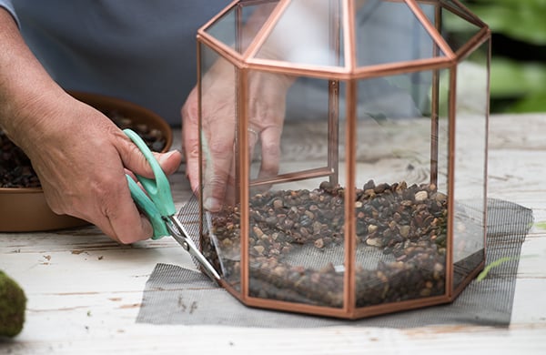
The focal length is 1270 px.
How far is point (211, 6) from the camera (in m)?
1.260
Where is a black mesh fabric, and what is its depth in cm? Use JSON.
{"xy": [467, 309], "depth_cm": 94.2}
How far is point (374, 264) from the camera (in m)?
0.932
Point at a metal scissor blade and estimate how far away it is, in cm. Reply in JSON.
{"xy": [191, 248], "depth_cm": 99.9}
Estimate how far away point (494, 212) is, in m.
1.125
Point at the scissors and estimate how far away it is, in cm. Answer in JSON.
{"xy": [162, 206], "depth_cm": 101.6}
